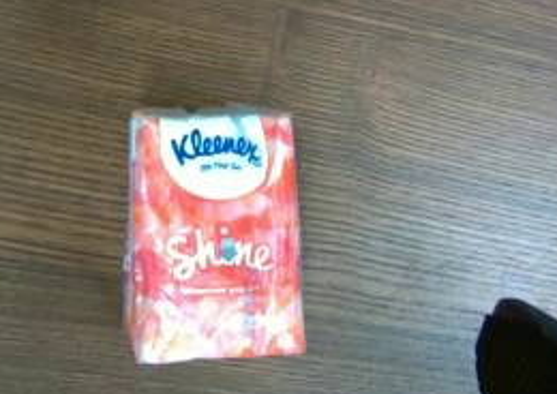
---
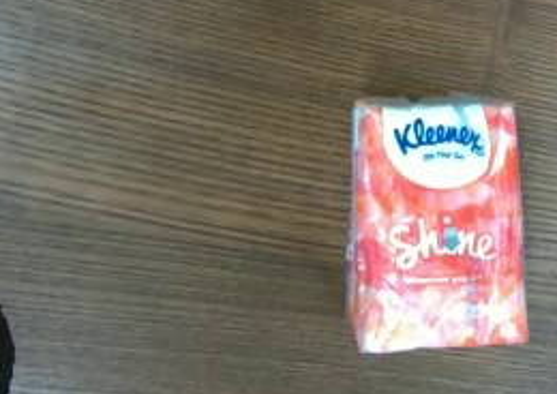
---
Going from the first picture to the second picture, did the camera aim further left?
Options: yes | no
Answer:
yes
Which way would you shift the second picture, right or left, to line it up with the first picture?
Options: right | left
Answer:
left
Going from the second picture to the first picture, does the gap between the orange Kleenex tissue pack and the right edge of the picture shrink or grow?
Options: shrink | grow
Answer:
grow
